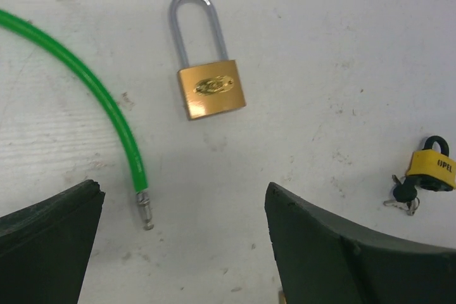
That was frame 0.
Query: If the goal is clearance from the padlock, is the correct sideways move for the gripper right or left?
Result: Left
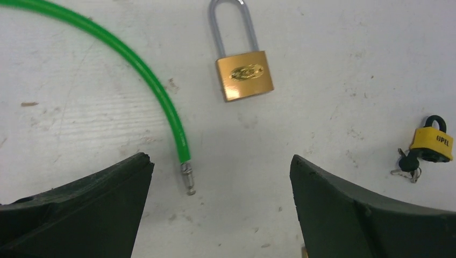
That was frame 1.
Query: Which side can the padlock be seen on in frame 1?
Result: Right
